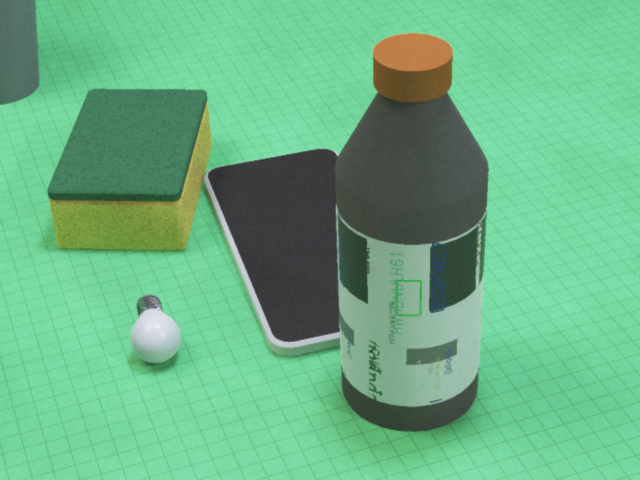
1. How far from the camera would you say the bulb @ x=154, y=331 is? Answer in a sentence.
Along the camera's viewing axis, the bulb @ x=154, y=331 is 60.1 centimetres out.
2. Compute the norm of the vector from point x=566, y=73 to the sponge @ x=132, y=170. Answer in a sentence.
The actual distance between point x=566, y=73 and the sponge @ x=132, y=170 is close to 29.2 centimetres.
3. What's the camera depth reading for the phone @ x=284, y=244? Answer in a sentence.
The scene depth at the phone @ x=284, y=244 is 67.3 centimetres.
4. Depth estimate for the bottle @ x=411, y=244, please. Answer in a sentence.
The camera sees the bottle @ x=411, y=244 at a depth of 51.5 centimetres.
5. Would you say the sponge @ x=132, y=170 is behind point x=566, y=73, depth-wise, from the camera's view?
no
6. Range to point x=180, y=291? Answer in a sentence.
The image puts point x=180, y=291 at a depth of 65.8 centimetres.
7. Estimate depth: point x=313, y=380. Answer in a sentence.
The camera is separated from point x=313, y=380 by 60.2 centimetres.
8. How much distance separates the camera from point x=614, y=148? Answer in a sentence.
Point x=614, y=148 appears at a camera distance of 75.0 centimetres.
